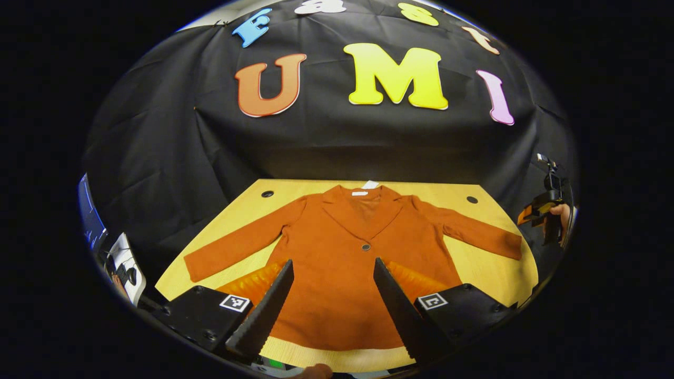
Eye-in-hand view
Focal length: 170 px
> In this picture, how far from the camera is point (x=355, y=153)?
Roughly 587 mm.
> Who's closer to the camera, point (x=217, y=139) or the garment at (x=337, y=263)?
The garment at (x=337, y=263).
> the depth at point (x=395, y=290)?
Roughly 87 mm.
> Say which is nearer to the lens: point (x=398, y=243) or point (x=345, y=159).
Point (x=398, y=243).
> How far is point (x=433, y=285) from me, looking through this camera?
Roughly 84 mm.
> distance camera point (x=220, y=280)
Roughly 278 mm.
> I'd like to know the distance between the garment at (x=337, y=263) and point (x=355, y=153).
Roughly 423 mm.
